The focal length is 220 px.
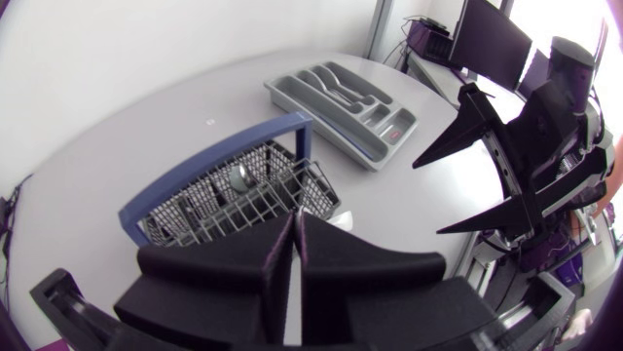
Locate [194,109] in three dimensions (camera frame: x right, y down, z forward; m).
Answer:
(-0.293, -0.133, 0.537)

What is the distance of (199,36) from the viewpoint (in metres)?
0.577

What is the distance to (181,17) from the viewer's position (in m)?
0.488

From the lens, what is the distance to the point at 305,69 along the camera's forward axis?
61.6 centimetres

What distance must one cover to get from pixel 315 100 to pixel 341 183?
241 millimetres

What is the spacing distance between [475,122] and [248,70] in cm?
70.6

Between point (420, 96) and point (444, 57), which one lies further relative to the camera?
point (444, 57)

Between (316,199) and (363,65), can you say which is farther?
(363,65)

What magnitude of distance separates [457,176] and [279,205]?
497mm

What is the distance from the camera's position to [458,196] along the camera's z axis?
1.444ft

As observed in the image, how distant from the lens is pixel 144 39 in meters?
0.449

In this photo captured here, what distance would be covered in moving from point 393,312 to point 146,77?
76.7 centimetres

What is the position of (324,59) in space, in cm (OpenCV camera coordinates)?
(9.0, -39.9, 82.6)

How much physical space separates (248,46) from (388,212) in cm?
72.7

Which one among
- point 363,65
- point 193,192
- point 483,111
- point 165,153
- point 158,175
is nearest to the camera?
point 483,111

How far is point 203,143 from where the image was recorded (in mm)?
460

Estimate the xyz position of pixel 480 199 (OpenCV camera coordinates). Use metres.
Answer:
(0.474, 0.108, 0.440)

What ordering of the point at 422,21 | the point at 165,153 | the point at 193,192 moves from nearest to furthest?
the point at 193,192 < the point at 165,153 < the point at 422,21

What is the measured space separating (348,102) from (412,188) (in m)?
0.286

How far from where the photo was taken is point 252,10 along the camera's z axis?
0.638m

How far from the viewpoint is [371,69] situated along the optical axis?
0.830 meters

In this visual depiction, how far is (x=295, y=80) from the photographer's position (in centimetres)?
57.4

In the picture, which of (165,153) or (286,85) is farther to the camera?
(286,85)
